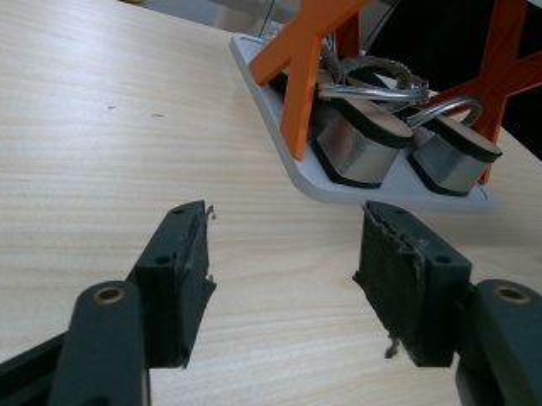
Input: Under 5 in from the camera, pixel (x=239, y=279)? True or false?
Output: False.
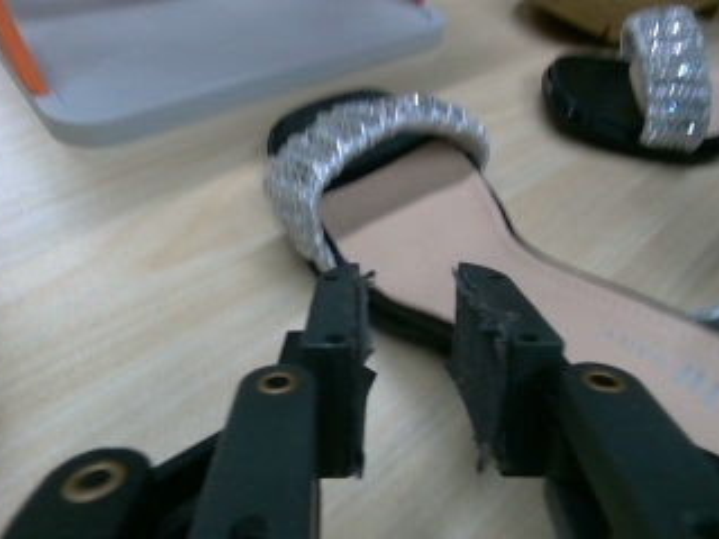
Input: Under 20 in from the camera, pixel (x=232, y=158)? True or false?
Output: True.
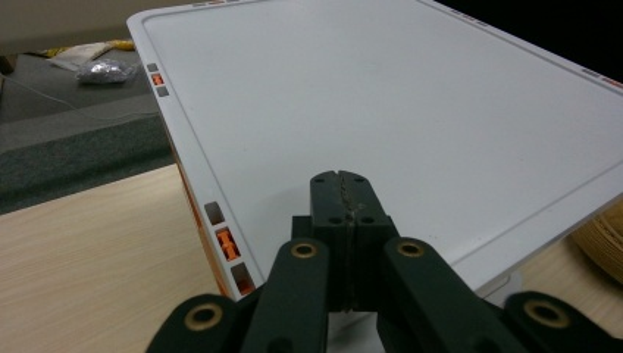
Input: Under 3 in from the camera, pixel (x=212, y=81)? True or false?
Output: False.
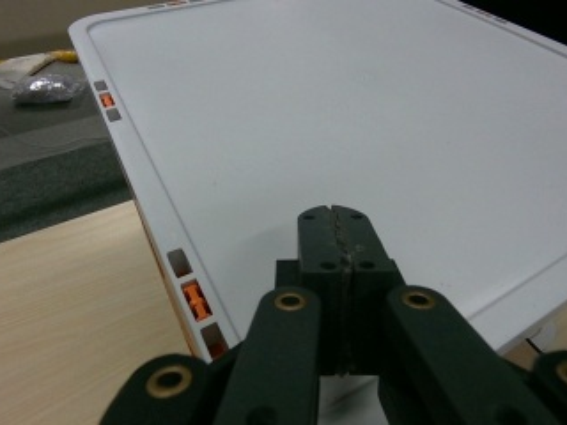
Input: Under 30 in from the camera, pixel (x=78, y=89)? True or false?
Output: False.
